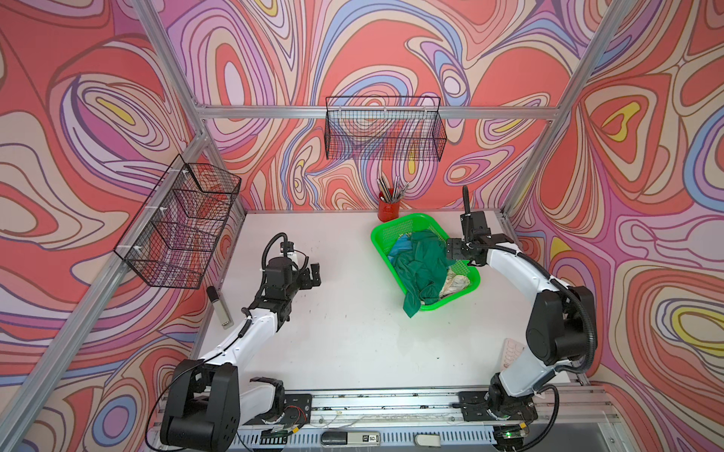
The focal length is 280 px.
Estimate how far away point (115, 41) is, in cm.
63.5
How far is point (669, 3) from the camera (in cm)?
61.2
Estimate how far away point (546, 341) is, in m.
0.474
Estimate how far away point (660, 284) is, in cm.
62.4
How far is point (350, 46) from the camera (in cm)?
81.3
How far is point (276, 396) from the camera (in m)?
0.656
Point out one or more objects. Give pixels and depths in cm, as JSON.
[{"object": "metal utensils in cup", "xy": [390, 196], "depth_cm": 118.1}]
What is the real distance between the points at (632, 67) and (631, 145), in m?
0.202
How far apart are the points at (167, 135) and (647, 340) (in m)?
1.366
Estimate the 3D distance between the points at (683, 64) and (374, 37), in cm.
71.1
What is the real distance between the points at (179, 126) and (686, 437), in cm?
149.4
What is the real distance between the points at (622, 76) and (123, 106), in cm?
125.8
